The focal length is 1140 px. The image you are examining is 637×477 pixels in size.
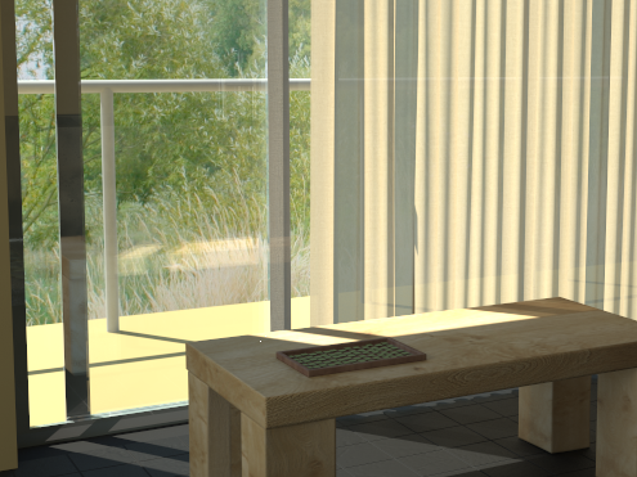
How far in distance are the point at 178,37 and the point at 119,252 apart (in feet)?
2.10

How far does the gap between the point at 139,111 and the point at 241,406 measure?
1148 mm

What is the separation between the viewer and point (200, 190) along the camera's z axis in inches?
134

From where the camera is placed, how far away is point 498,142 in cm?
358

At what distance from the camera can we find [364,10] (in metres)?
3.31

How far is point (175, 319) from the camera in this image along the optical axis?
135 inches

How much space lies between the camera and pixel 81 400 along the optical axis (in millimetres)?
3356

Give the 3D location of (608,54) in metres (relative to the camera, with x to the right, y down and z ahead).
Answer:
(0.96, -0.61, 3.69)

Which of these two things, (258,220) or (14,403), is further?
(258,220)

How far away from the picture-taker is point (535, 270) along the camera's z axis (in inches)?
146

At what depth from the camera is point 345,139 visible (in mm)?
3355

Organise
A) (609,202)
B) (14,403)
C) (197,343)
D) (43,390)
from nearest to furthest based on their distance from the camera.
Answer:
1. (197,343)
2. (14,403)
3. (43,390)
4. (609,202)

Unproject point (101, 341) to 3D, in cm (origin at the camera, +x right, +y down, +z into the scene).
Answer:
(-62, 29, 335)

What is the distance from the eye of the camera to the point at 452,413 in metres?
3.51

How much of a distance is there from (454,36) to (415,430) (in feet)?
3.90

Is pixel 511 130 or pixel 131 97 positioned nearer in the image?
pixel 131 97

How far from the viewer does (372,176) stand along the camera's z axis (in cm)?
341

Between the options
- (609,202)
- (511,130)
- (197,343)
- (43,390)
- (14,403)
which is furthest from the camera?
(609,202)

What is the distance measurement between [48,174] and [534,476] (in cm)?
155

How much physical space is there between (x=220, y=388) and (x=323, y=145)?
3.18 ft

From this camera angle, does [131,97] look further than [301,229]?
No

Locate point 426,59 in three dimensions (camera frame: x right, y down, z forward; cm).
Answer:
(33, -54, 343)

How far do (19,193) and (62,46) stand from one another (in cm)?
42
